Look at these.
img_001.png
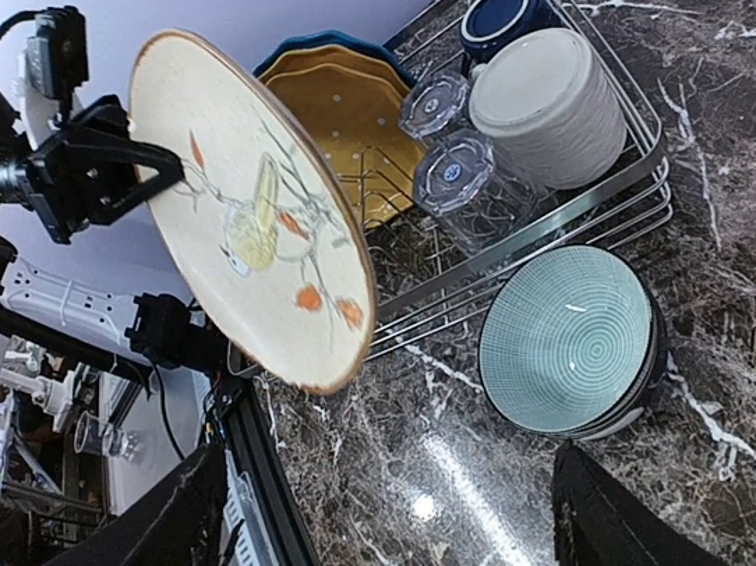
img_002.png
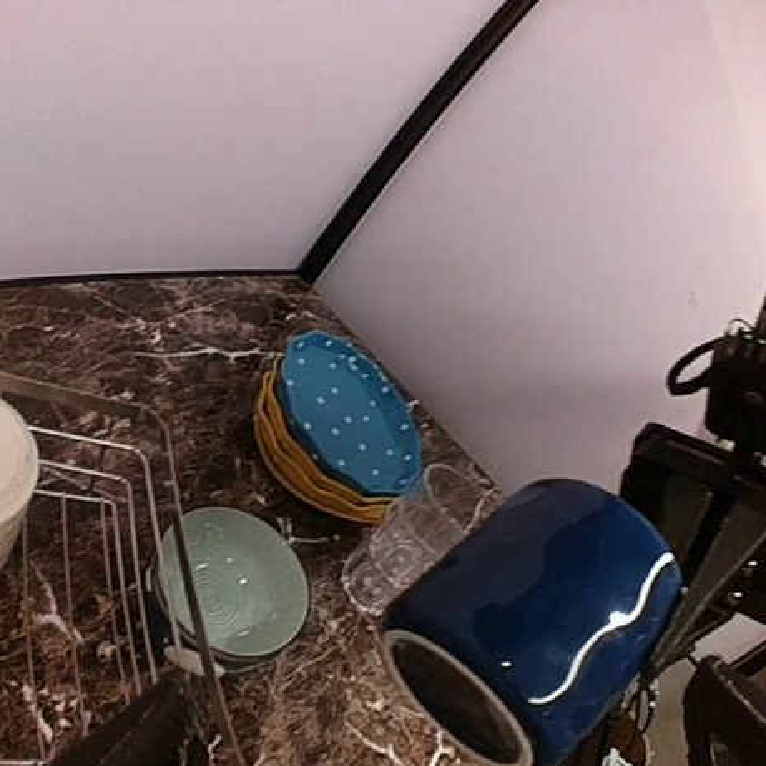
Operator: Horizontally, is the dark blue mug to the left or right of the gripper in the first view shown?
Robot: right
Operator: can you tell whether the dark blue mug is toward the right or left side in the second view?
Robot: right
